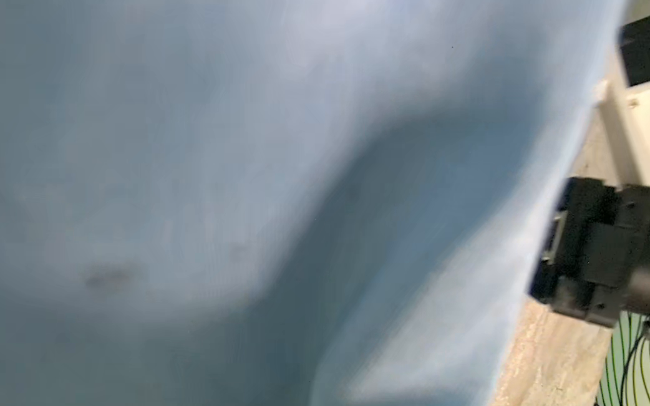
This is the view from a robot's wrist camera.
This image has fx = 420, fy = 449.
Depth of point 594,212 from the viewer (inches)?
8.2 in
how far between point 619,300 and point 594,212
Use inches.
1.7 in
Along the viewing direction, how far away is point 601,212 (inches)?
8.2 in
